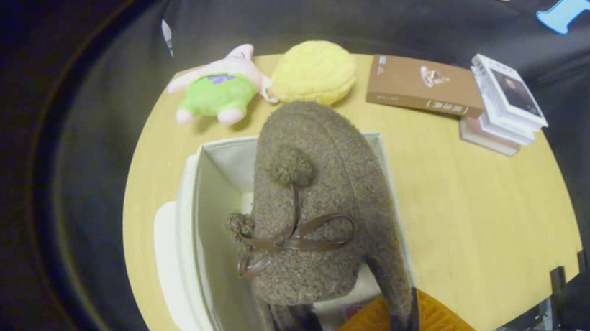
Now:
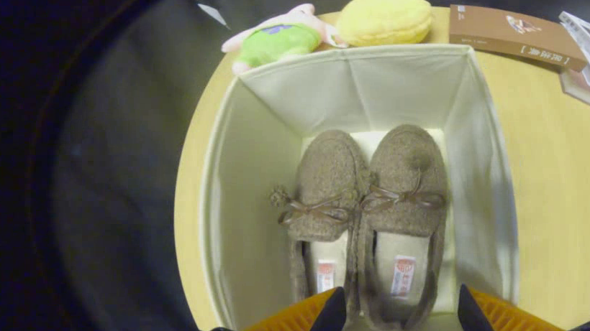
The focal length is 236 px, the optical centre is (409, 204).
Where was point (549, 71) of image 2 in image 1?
[450, 120]
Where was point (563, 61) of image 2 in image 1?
[463, 111]
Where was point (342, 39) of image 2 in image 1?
[275, 94]
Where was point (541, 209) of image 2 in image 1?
[440, 240]
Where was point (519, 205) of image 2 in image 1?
[422, 239]
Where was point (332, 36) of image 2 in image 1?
[266, 90]
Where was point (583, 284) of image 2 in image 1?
[490, 294]
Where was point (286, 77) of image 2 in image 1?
[241, 147]
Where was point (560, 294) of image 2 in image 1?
[470, 304]
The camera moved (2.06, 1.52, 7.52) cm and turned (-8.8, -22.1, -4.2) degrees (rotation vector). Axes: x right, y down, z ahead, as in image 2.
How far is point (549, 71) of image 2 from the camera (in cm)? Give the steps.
Match in image 1: (450, 120)
Lens distortion: too large to triangulate
Depth ~ 33.6 cm
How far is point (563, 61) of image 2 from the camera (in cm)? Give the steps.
Match in image 1: (463, 111)
Lens distortion: too large to triangulate
Depth ~ 28.3 cm
